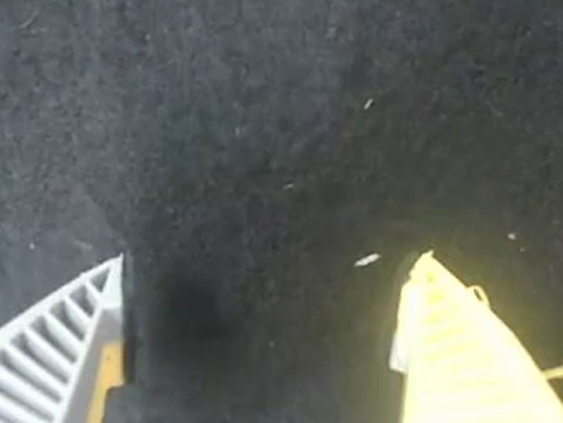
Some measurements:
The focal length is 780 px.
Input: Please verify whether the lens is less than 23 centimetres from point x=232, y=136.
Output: yes
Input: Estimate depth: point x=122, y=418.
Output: 12.8 centimetres
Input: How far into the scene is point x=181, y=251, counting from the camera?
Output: 12.7 centimetres
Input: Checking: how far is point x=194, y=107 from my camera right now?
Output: 12.5 centimetres
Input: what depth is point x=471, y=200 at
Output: 12.9 centimetres
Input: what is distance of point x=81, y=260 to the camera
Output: 12.6 centimetres
